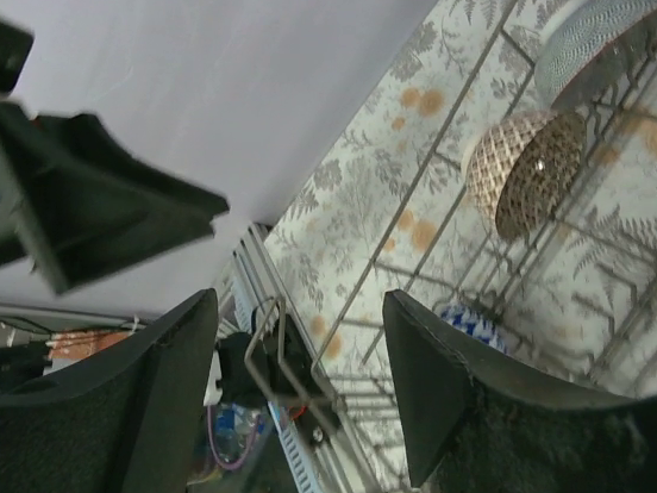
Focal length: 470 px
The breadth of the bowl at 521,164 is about 107 millimeters.
